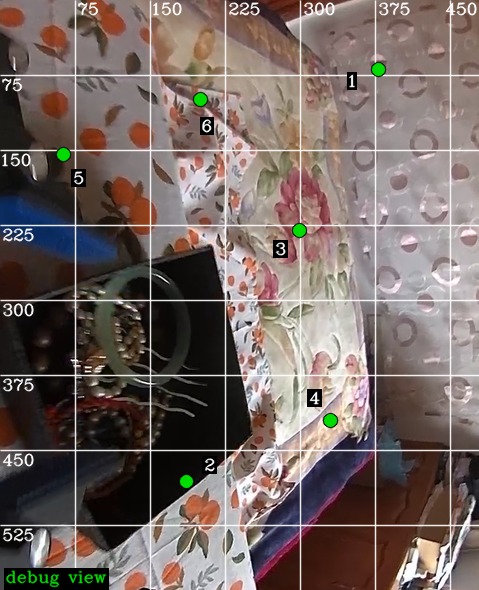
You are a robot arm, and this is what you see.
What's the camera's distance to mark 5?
It's 21.2 cm away.

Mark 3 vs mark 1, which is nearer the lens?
Mark 3 is closest.

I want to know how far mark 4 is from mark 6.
Estimated: 93.9 cm.

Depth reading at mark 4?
I'd say 111.2 cm.

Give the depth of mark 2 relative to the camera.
That's 20.2 cm.

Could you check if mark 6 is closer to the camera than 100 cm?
yes

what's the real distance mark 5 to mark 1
It's about 202.2 cm.

